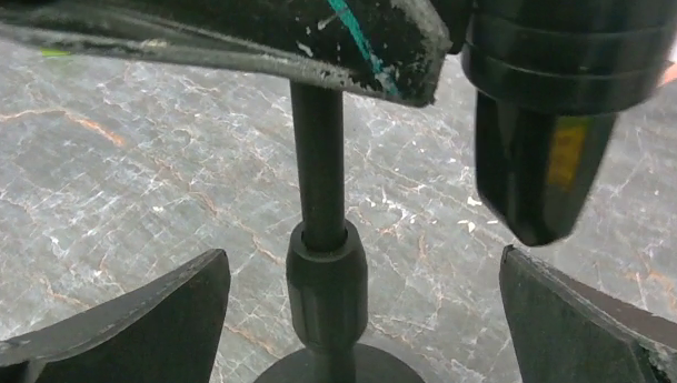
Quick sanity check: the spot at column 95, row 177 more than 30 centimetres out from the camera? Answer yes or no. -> Yes.
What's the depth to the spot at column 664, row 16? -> Roughly 6.6 centimetres.
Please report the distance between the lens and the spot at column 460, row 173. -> Roughly 37.6 centimetres.
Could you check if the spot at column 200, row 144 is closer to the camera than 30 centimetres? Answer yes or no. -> No.
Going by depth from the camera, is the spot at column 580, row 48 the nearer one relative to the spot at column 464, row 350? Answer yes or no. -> Yes.
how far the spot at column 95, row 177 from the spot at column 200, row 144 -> Roughly 7.9 centimetres.
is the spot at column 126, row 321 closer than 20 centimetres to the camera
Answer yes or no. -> Yes.
